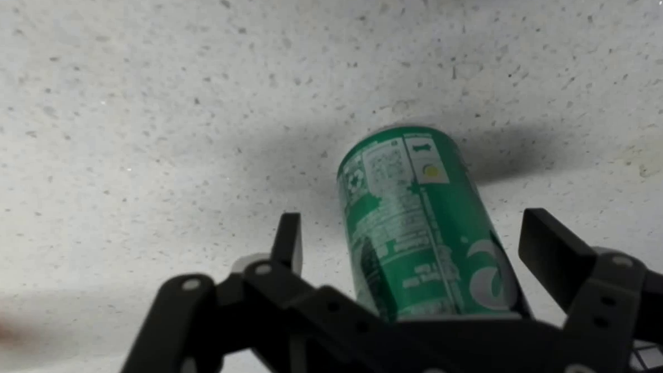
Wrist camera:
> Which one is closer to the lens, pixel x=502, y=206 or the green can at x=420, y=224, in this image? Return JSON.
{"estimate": "green can at x=420, y=224"}
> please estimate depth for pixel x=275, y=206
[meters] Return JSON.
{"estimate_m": 0.205}
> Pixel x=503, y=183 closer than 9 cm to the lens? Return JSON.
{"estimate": false}
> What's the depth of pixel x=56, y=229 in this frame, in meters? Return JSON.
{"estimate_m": 0.199}
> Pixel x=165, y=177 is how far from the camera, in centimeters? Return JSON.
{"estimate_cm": 18.2}
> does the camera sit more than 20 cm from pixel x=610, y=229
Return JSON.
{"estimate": true}
